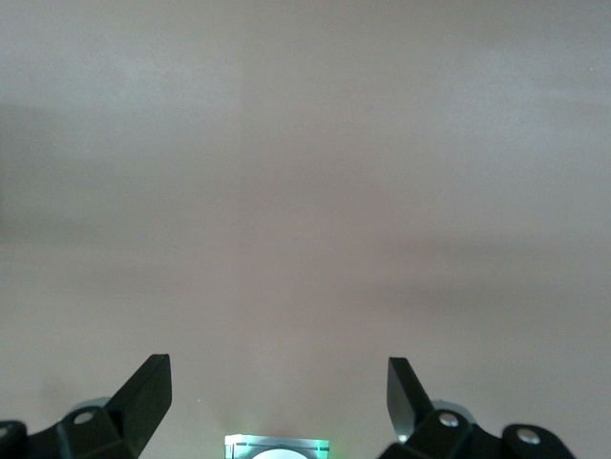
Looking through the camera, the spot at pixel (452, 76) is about 54.4 centimeters away.
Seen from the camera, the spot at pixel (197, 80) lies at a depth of 54.8 centimeters.
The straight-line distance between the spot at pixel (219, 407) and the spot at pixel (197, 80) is 56.4 centimeters.
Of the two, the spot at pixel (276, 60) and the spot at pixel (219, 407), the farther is the spot at pixel (219, 407).
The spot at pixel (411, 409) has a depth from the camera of 11.4 centimeters.
